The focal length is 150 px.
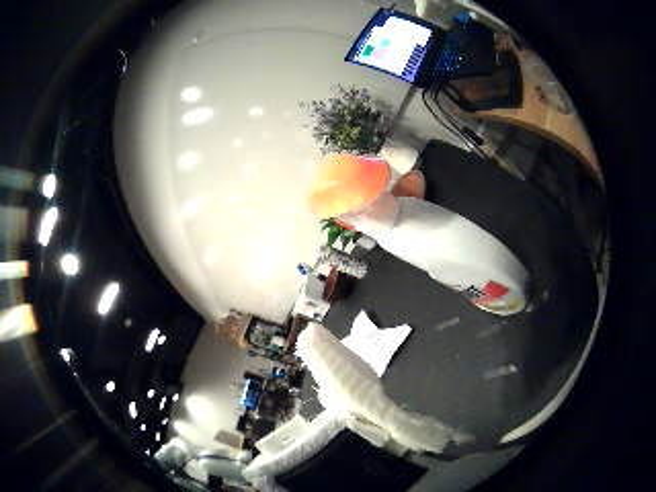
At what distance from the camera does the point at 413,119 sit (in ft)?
1.49

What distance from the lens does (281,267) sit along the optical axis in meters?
1.24

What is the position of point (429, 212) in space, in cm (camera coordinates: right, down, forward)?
(6.8, -2.0, 9.0)

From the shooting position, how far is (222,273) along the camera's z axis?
1559 millimetres

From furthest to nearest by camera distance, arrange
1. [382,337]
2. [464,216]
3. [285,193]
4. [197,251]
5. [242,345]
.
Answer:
[242,345] → [197,251] → [285,193] → [382,337] → [464,216]

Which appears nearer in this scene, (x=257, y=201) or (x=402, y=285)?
(x=402, y=285)

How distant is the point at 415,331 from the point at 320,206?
33.1 centimetres

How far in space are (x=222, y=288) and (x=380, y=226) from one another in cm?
236.8

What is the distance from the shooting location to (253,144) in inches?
25.72

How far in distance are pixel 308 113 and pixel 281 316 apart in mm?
2218

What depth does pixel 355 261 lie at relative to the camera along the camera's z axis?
613 mm

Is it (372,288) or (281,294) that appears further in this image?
(281,294)

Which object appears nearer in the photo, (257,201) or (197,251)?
(257,201)

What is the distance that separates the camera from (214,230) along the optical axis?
1116mm

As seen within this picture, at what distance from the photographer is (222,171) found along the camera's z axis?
77.1 cm

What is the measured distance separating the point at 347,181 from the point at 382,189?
0.053ft

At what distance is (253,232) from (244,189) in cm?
32.5

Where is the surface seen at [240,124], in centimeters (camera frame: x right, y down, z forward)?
(-42.6, -59.3, 58.6)

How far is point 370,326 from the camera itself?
0.39m

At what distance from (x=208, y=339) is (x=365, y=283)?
7.03 m

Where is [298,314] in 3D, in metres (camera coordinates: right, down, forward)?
(-0.315, 0.804, 1.630)

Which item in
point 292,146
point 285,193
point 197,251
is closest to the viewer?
point 292,146

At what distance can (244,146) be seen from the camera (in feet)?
2.18
